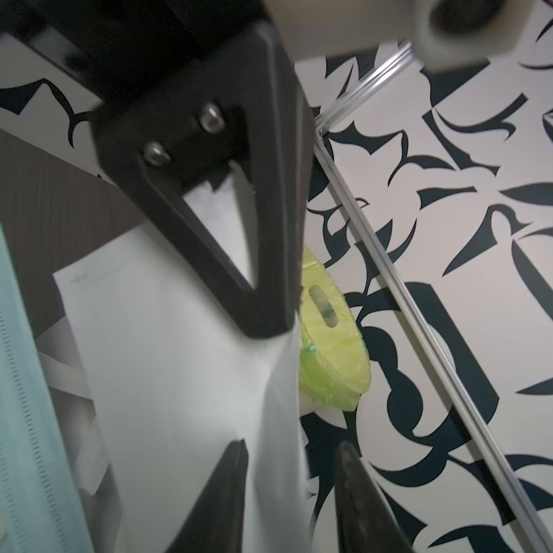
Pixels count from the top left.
In which direction and by how much should the end effector translate sideways to align with the paper at [191, 386], in centimeters? Answer in a sentence.
Centering the tool tip on the paper at [191, 386] calls for a sideways translation of 3.6cm to the left.
What's the along-axis gap between the gripper tips and the paper at [191, 386], in centimeters? Answer in a sentence.
The axial distance from the jaws to the paper at [191, 386] is 1.4cm.
